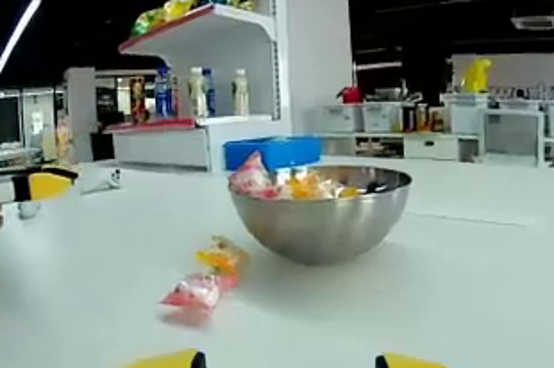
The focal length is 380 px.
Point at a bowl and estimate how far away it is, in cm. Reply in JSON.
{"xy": [329, 231], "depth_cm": 33.4}
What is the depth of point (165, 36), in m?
1.353
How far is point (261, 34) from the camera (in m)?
1.317
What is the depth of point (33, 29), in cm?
435.0
